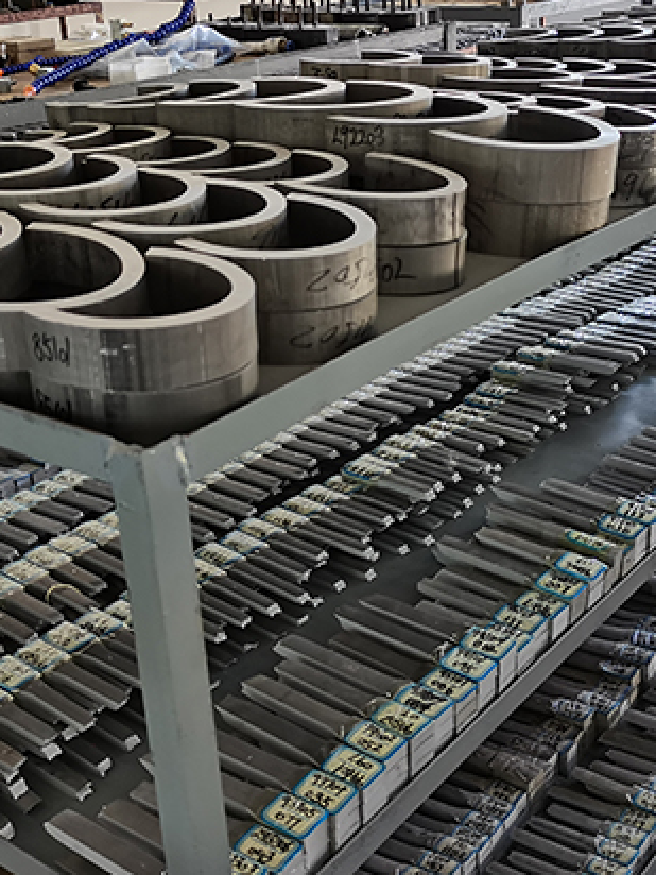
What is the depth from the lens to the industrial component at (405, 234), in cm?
112.4
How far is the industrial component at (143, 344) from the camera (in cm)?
82.8
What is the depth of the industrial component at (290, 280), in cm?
96.6
